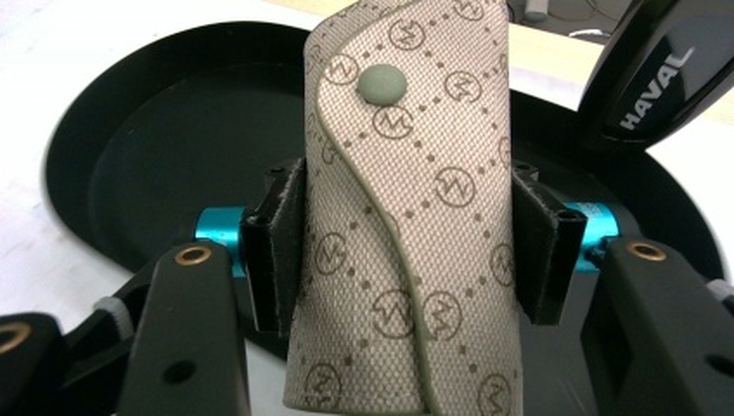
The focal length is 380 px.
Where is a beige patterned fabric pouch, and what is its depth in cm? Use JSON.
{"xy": [405, 337], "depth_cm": 7.5}
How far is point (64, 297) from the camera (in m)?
0.166
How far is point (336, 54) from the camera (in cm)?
9.4
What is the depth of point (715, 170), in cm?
19.1
